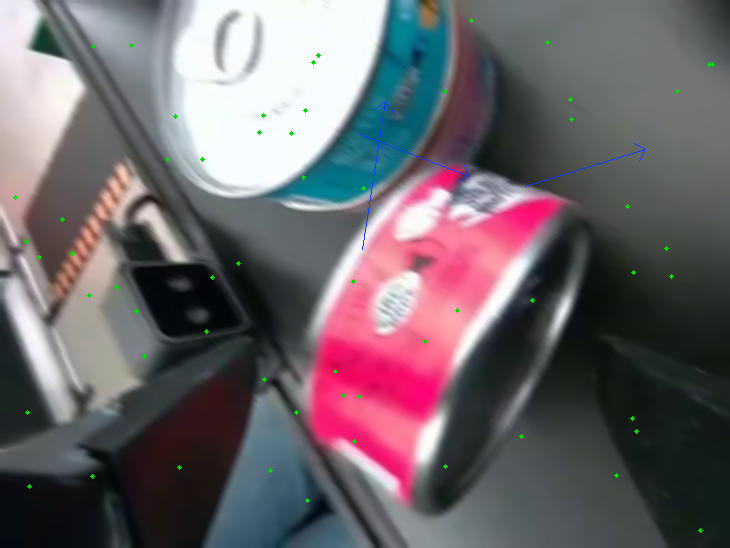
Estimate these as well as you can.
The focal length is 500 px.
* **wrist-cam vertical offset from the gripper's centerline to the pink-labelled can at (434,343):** 1.1 cm up
